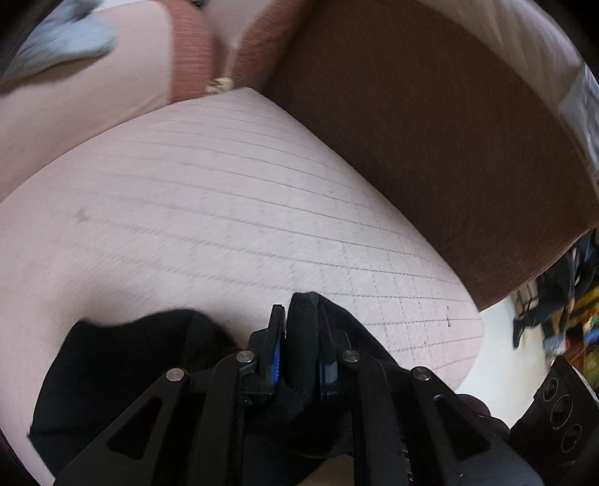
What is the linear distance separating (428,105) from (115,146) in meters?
0.501

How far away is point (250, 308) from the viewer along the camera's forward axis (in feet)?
0.695

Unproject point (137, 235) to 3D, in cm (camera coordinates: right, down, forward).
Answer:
(-16.5, -1.5, 19.6)

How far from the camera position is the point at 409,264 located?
32.8 centimetres

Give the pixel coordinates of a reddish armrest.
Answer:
[189, 56]

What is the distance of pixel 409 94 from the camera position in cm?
29.3

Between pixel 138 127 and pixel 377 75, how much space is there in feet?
1.385

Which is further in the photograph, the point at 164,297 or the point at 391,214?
the point at 391,214

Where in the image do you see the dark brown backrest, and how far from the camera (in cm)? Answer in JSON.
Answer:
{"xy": [431, 131], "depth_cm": 30.2}

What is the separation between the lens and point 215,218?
0.241m

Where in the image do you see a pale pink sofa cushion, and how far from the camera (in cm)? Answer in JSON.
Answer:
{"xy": [225, 209], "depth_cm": 25.1}

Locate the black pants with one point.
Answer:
(124, 366)

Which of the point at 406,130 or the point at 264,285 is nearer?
the point at 264,285

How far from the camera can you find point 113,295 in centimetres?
16.3

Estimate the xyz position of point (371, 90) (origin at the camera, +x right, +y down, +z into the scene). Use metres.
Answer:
(0.138, -0.293, 0.332)

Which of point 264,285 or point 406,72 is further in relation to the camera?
point 406,72

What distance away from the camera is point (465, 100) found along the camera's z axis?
0.765ft

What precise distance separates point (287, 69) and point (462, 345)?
0.649m

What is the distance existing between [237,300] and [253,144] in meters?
0.242

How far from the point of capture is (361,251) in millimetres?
300

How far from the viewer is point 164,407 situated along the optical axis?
48 millimetres
